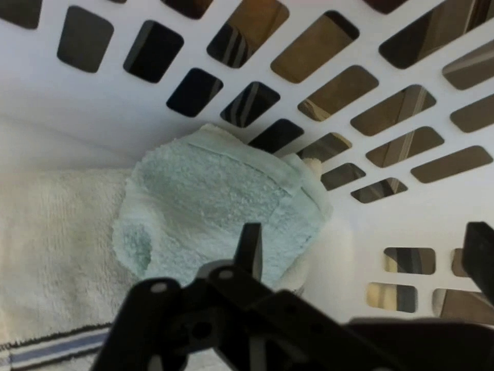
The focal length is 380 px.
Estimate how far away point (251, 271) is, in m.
0.125
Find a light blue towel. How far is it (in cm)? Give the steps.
Pixel: (208, 184)
Edges: (127, 184), (305, 247)
Size in pixels = √((305 − 127)² + (247 − 184)²) = 189 px
Actual size ≈ 12.3 cm
Distance = focal length × actual size / size in pixels = 380 × 12.3 / 189 = 24.7 cm
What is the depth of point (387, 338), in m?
0.090
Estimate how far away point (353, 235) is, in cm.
35.3
